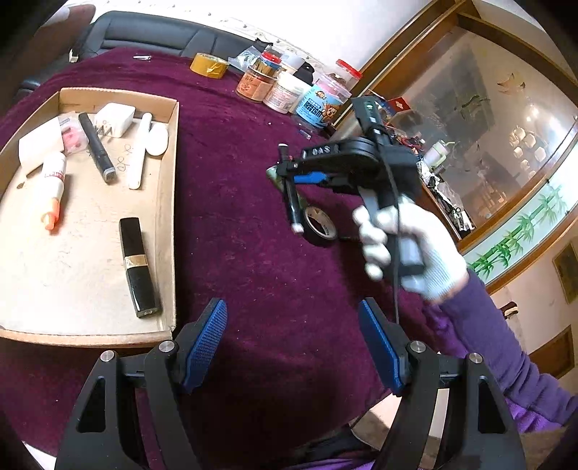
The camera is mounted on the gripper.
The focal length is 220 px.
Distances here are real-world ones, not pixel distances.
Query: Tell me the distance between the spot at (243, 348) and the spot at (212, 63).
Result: 63.6 centimeters
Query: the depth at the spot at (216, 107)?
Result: 35.1 centimeters
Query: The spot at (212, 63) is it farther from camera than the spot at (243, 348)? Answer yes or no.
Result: yes
